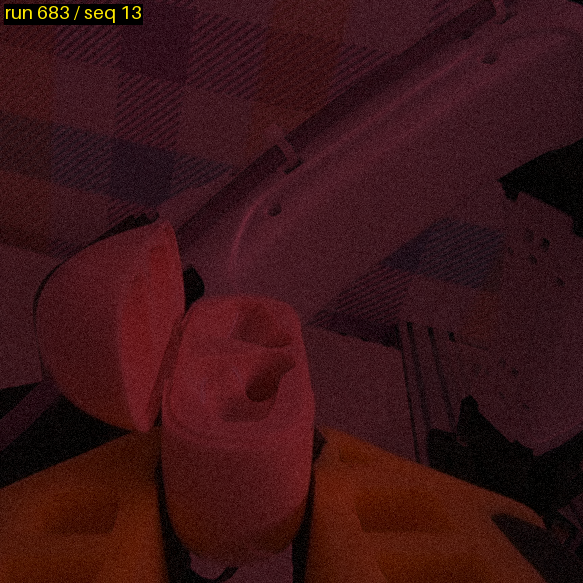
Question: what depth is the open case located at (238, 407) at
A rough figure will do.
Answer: From the lens, the open case located at (238, 407) is about 3 inches away.

